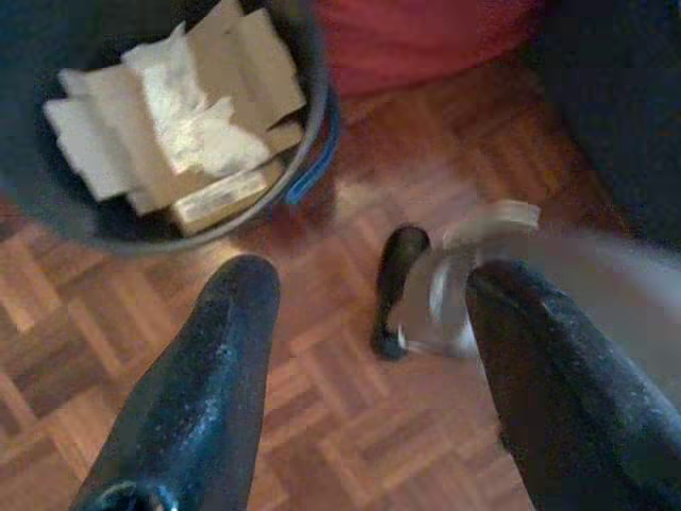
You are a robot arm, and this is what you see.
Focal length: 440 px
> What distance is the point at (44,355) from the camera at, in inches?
It's about 24.9 inches away.
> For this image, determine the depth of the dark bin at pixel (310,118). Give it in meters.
Depth: 0.416 meters.
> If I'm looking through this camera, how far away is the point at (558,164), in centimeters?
Roughly 62.9 centimeters from the viewpoint.
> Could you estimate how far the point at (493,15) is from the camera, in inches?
18.6 inches, roughly.
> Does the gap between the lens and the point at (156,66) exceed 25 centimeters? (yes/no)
yes
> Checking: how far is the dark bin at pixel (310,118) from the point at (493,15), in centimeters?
I'd say 24.7 centimeters.
